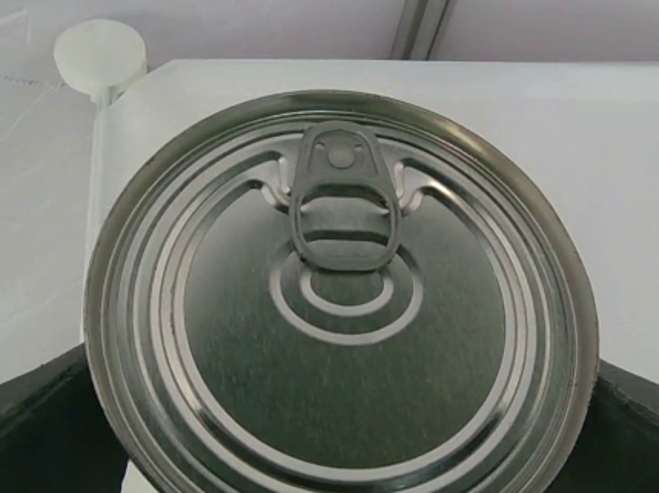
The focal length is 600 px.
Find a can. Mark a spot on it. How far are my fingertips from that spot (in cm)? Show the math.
Where the fingertips would meet: at (326, 335), depth ≈ 14.9 cm
Can: at (341, 335), depth ≈ 9.0 cm
Forward = object depth - fingertip depth = 9.0 - 14.9 = -5.9 cm
Right of the fingertips ≈ 0.3 cm
Down from the fingertips ≈ -0.7 cm
Total distance = √(forward² + right² + down²) = √((-5.9)² + 0.3² + (-0.7)²) = 5.9 cm
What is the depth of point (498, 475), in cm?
8.5
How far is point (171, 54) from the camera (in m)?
0.31
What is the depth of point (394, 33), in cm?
51.7
